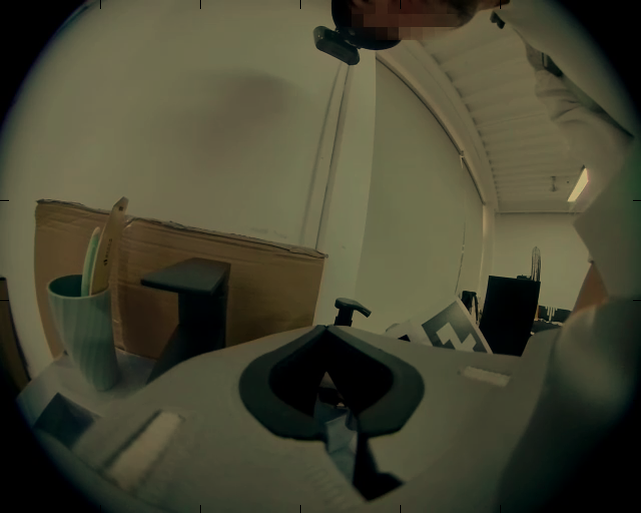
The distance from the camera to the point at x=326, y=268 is 273 mm.
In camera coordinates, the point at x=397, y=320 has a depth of 787 mm.
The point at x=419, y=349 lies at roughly 65 mm from the camera.
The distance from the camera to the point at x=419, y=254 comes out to 826 mm.
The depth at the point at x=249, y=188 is 228 mm.
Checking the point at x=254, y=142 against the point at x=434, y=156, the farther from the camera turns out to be the point at x=434, y=156.
